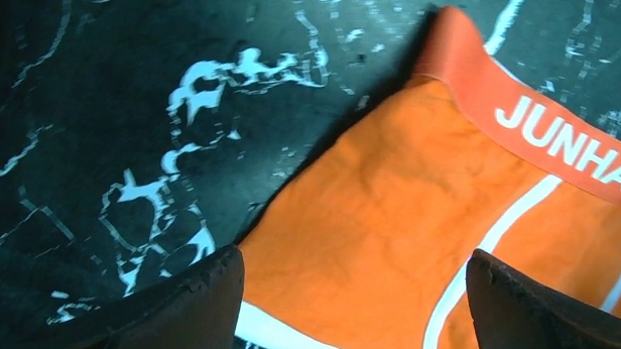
If a marble started at the waistband near 517,116 and rolled straight toward the right edge of the photo, would it cross the photo's centre line? no
If the robot's rightward approach in the camera view was meant to end in line with the orange underwear near 470,168, which error did it make, stopped short or overshot? stopped short
To place a caption next to the waistband near 517,116 inside the gap between the waistband near 517,116 and the gripper, should it sit to the right or left of the waistband near 517,116? left
